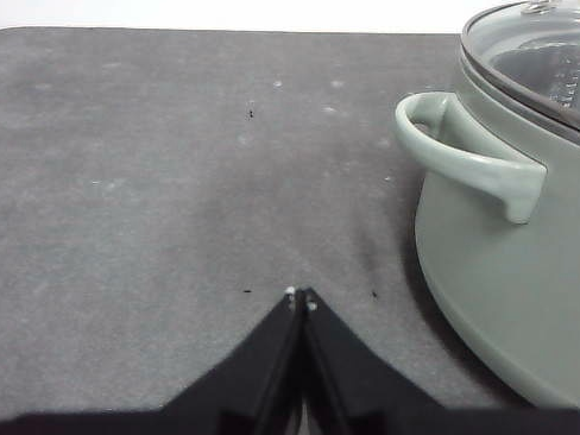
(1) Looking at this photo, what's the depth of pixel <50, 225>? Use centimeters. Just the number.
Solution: 36.3
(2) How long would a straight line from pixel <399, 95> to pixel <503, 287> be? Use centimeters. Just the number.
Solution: 37.3
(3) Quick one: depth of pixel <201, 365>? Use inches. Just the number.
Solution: 10.7
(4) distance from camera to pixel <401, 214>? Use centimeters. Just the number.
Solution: 38.2
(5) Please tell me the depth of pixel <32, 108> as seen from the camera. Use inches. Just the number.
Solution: 20.2
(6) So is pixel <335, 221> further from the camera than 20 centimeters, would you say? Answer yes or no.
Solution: Yes.
